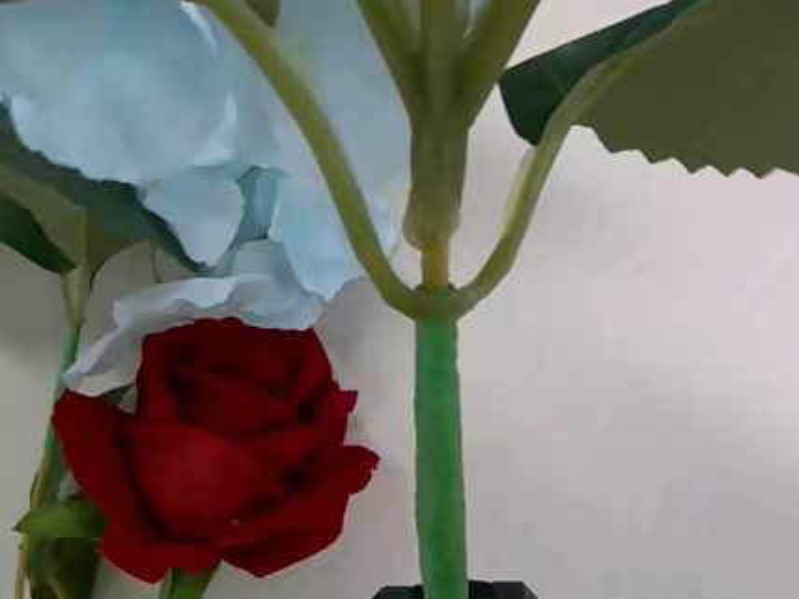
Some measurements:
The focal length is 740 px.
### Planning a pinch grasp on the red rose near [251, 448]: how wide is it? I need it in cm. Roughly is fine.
8 centimeters, roughly.

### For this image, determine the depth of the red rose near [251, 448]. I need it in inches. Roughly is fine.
The depth is 8 inches.

